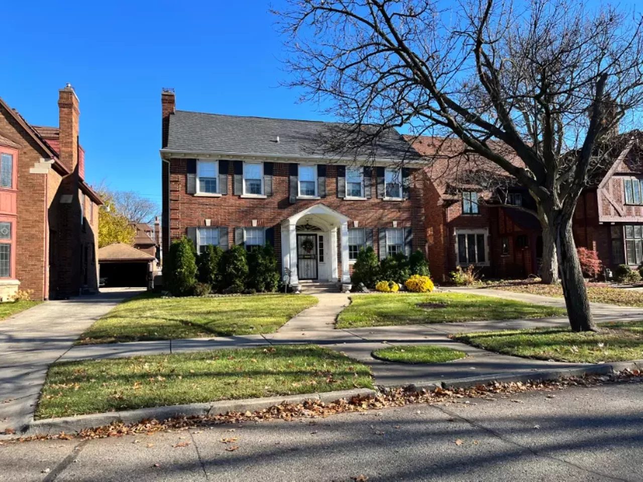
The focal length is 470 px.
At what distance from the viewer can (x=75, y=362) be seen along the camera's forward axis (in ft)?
24.0

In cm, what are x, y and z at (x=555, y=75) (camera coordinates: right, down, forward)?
(459, -324, 914)

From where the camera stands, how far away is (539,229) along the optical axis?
25125 millimetres

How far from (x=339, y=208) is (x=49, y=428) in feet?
59.2

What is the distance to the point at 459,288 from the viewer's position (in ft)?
72.7

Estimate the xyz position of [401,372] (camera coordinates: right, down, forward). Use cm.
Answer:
(113, 186, 662)

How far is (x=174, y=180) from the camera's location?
2000 centimetres

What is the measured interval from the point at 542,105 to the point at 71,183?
69.7 ft

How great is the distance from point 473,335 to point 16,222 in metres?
17.7

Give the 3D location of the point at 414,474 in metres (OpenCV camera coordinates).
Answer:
(0.73, 1.83, 3.66)

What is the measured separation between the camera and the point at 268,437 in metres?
4.52

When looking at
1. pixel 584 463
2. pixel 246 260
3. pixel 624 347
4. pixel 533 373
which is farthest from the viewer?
pixel 246 260

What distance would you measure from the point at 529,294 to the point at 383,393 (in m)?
14.4

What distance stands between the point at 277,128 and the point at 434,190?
10278 mm

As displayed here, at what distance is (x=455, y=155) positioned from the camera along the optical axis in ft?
33.5

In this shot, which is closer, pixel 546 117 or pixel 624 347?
pixel 624 347

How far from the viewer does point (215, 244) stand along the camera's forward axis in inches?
806

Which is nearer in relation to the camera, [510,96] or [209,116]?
[510,96]

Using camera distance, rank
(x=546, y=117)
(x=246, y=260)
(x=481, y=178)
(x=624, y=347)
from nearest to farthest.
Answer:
(x=624, y=347)
(x=546, y=117)
(x=246, y=260)
(x=481, y=178)

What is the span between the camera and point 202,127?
22.2 metres

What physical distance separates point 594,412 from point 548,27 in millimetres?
7599

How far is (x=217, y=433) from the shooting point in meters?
4.66
